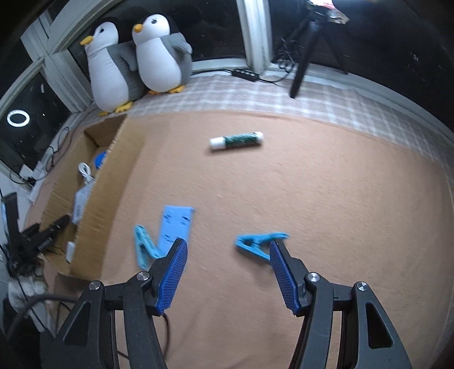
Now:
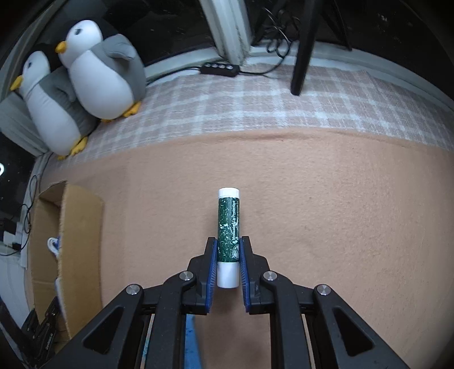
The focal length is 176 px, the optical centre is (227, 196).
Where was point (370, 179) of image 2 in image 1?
[331, 148]
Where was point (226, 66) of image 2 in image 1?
[250, 73]
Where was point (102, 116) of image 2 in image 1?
[153, 88]
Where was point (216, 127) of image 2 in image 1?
[236, 108]
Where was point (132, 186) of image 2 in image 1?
[171, 132]
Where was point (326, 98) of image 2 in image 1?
[314, 102]
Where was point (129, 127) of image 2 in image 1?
[173, 100]
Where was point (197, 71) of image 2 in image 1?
[229, 74]
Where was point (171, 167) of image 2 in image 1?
[202, 124]
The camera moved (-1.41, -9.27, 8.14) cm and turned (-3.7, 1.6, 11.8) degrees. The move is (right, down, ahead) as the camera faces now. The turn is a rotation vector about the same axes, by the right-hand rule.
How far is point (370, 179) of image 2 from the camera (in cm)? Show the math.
In image 1: (331, 148)
Lens distortion: too large to triangulate
Depth ≈ 12.8 cm
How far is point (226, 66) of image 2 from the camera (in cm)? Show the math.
In image 1: (250, 73)
Lens distortion: too large to triangulate
Depth ≈ 21.2 cm
